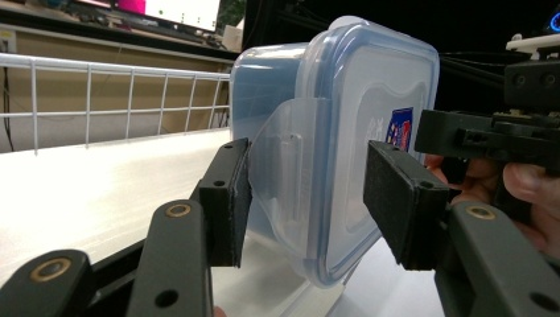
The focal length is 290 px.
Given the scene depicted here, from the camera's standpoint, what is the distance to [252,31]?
1.393m

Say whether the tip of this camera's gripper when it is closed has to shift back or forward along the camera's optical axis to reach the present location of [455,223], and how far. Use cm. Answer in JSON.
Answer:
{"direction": "back", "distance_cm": 4.8}

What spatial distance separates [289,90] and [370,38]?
0.109ft

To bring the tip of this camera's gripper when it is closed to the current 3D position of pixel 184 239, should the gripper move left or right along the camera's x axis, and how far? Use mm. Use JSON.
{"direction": "left", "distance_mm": 31}

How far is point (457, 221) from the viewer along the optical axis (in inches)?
2.50

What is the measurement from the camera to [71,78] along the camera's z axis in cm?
127.2

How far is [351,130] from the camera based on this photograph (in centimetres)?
10.4

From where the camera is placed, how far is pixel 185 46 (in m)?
1.308

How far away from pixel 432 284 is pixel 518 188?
399mm

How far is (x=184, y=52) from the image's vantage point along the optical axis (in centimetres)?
131.3

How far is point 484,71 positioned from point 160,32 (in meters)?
1.577

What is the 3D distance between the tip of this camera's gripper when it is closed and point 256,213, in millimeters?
35

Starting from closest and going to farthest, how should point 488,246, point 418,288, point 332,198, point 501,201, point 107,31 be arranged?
1. point 488,246
2. point 332,198
3. point 501,201
4. point 418,288
5. point 107,31

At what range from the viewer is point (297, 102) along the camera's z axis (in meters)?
0.094

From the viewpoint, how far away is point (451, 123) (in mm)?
142

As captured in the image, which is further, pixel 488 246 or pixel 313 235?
pixel 313 235

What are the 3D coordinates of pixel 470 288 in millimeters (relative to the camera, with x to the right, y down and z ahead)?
(43, 29, 63)

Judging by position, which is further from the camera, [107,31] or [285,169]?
[107,31]

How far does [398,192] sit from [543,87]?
0.179 meters

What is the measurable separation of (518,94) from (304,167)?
0.619 feet

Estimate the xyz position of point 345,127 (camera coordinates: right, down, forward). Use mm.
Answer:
(23, -11, 99)

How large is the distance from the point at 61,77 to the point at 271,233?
151.0cm

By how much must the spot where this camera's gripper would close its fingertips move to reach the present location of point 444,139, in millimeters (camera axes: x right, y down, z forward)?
(74, -16, 32)

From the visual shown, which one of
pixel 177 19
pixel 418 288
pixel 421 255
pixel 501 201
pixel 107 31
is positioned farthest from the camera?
pixel 177 19

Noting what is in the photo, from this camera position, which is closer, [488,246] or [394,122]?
[488,246]

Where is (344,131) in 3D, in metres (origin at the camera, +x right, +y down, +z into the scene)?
(0.023, -0.009, 0.098)

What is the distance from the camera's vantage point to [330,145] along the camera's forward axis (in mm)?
94
